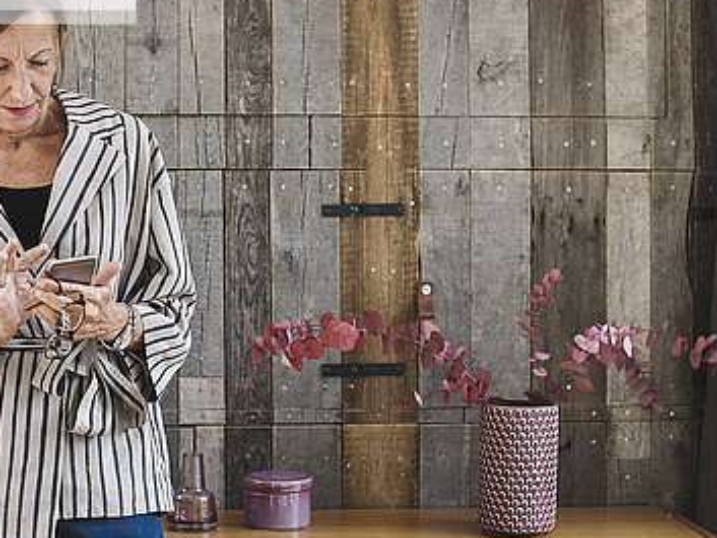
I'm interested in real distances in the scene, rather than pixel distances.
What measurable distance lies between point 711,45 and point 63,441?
5.76ft

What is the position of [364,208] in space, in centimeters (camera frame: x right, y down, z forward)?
(1, -14, 274)

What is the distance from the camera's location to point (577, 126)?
281 centimetres

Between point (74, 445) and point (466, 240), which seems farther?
point (466, 240)

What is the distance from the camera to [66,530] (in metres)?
2.00

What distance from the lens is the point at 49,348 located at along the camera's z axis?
203 cm

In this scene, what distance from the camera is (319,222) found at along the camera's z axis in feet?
8.95

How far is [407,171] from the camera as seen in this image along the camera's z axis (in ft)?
9.02

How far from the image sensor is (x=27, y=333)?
2.09 metres

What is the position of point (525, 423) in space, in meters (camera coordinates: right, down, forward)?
(0.34, 0.32, 2.49)

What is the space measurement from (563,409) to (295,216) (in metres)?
0.77

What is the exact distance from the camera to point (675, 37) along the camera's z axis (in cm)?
284

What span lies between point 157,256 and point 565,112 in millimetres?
1093

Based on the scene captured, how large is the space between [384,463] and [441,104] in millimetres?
832

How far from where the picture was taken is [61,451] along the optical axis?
2027mm

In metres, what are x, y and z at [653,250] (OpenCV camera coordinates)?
(0.68, -0.04, 2.84)

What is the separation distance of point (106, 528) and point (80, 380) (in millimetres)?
257

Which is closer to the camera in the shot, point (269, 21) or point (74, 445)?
point (74, 445)

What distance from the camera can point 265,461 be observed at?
107 inches

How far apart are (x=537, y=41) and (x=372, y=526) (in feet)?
3.80
